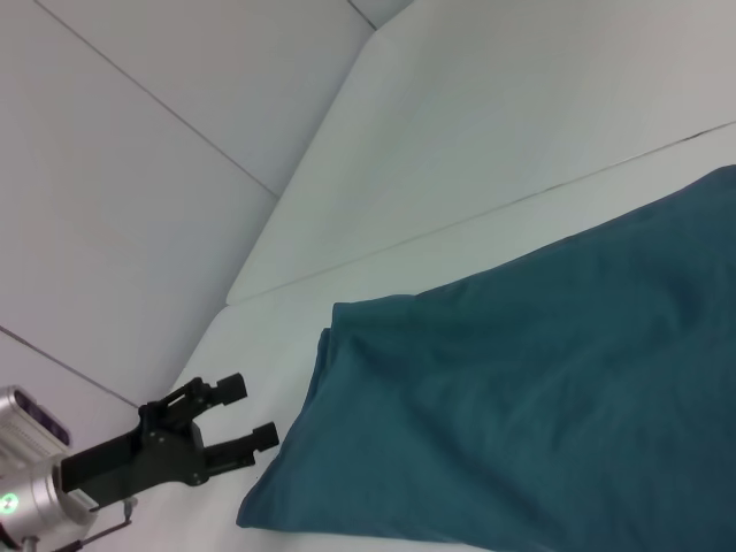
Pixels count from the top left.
<question>camera to the spot at pixel (460, 155) distance pls
Give it in cm. Tell me briefly.</question>
<answer>It's 68.4 cm away.</answer>
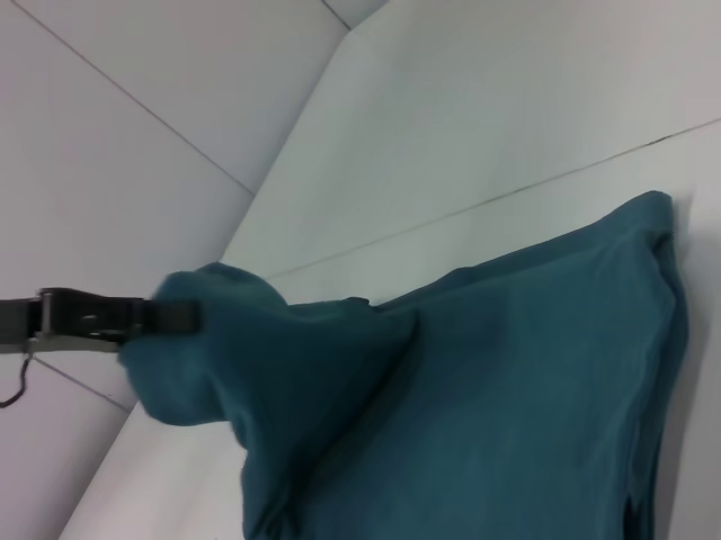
<question>camera to the spot at pixel (227, 65) distance pls
Give it in cm. Tell me briefly.</question>
<answer>It's 107.8 cm away.</answer>
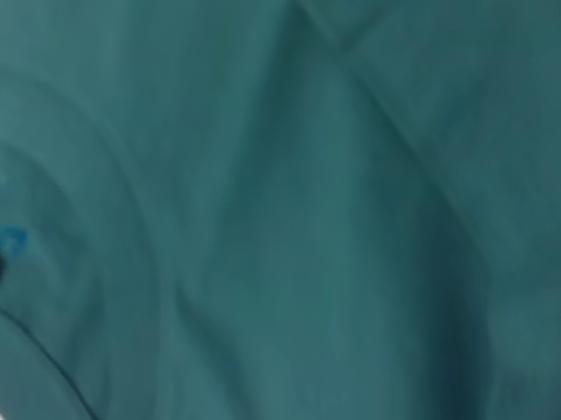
<question>camera to the spot at pixel (3, 134) distance pls
Give it in cm. Tell me briefly.</question>
<answer>It's 34.3 cm away.</answer>
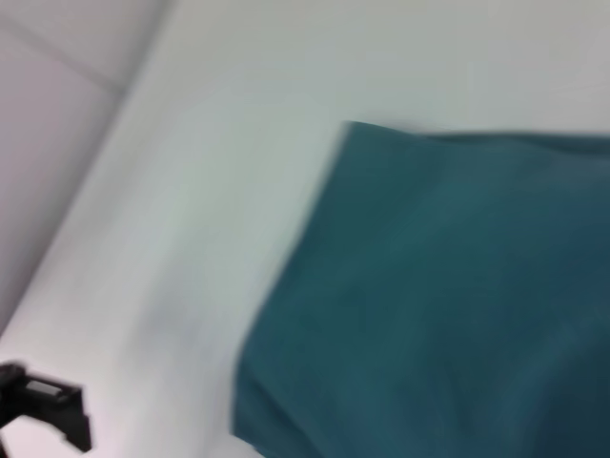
<question>camera to the spot at pixel (362, 329) distance pls
Give it in cm. Tell me briefly.</question>
<answer>It's 34.7 cm away.</answer>
